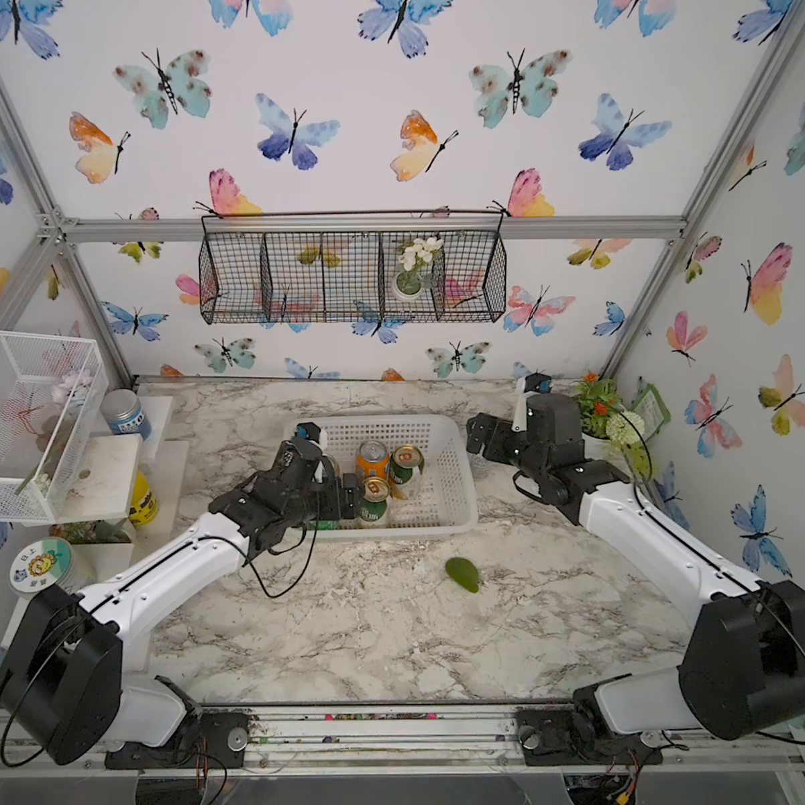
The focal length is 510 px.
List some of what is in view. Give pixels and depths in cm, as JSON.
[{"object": "green picture frame", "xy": [651, 405], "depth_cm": 110.4}, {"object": "green leaf", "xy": [465, 575], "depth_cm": 91.1}]
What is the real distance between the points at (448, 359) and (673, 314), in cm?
46.1
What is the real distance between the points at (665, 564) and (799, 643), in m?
0.11
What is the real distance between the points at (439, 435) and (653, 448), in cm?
50.5
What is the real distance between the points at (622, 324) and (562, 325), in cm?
14.0
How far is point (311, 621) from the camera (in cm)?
87.0
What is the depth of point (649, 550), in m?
0.52
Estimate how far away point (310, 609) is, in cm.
88.2
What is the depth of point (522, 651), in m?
0.84
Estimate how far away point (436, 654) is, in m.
0.84
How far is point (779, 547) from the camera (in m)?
0.78
